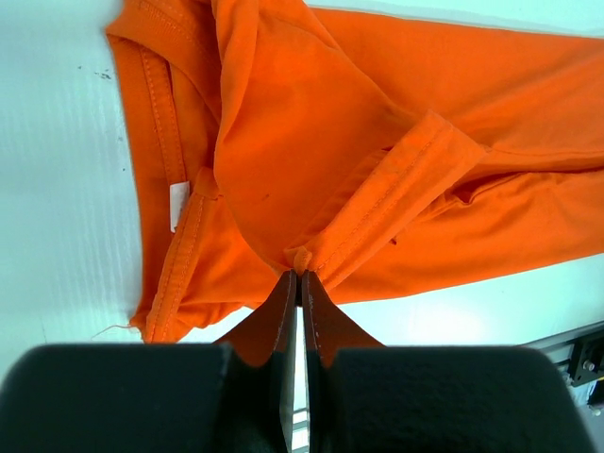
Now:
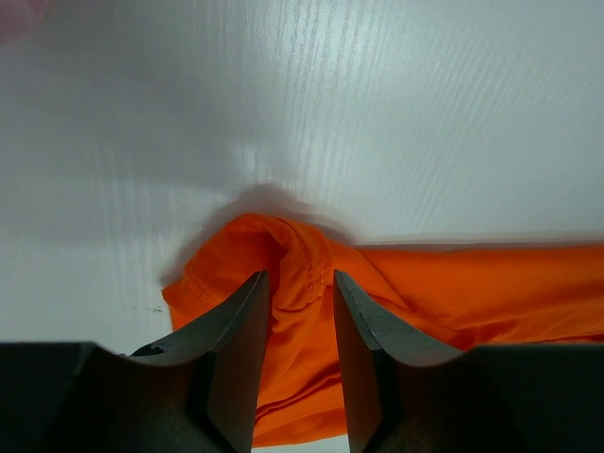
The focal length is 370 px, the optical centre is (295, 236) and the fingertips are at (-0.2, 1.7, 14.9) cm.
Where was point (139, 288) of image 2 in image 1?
[83, 37]
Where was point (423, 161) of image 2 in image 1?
out of view
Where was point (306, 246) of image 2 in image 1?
out of view
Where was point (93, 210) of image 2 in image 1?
out of view
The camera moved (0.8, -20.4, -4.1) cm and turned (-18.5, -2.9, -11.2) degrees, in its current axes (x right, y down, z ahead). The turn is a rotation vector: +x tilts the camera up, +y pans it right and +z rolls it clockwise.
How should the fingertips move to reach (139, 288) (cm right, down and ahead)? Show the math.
Same point in image 1: (83, 37)
Lens distortion: small
Without the rotation = (83, 37) rotated by (18.5, 2.9, 11.2) degrees = (115, -199)
Parallax in y = -199 - 288 = -487 px
Pixels from centre = -199 - 236 = -435 px
Depth = (focal length · move down - pixels from centre · move ahead) / parallax = (370 · (-20.4) - (-435) · (-4.1)) / (-487) = (-7548 - 1783.5) / (-487) = -9331.5 / (-487) = 19.2 cm
Right of the camera = (x - centre x) · depth / focal length = (139 - 295) · 19.2 / 370 = -8.1 cm
Down from the camera = (y - centre y) · depth / focal length = (288 - 236) · 19.2 / 370 = 2.7 cm
From the fingertips = (right, down, depth) - fingertips = (-8.1, 2.7, 19.2) - (-0.2, 1.7, 14.9) = (-7.9, 1.0, 4.3) cm
Would closing now pinch that exact spot? no
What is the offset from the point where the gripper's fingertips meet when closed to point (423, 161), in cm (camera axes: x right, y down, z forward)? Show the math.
Same point in image 1: out of view, so can't triangulate
Depth ≈ 17.0 cm
Right of the camera = (x - centre x) · depth / focal length = (423 - 295) · 17.0 / 370 = 5.9 cm
Down from the camera = (y - centre y) · depth / focal length = (161 - 236) · 17.0 / 370 = -3.4 cm
From the fingertips = (right, down, depth) - fingertips = (5.9, -3.4, 17.0) - (-0.2, 1.7, 14.9) = (6.1, -5.1, 2.1) cm
Would closing now pinch that exact spot? no
